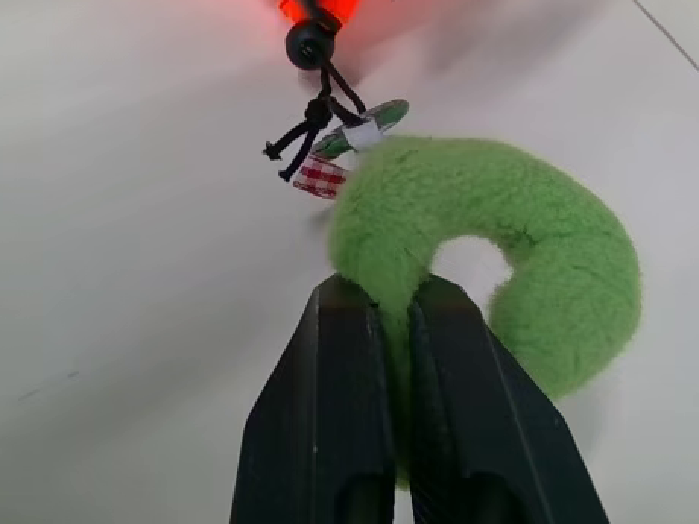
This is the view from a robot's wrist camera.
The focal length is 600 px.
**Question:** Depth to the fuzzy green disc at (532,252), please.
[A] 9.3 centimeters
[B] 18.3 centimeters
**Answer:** [A]

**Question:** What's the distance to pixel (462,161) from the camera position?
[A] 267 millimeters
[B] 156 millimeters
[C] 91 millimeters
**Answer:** [C]

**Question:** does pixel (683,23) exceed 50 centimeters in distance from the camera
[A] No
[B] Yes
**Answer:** [A]

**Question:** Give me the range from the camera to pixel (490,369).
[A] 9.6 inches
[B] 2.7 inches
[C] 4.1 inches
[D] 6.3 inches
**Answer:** [B]

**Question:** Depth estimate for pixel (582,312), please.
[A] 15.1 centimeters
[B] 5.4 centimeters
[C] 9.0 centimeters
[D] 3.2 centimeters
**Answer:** [C]

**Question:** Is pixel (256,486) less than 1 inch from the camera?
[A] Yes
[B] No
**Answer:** [B]

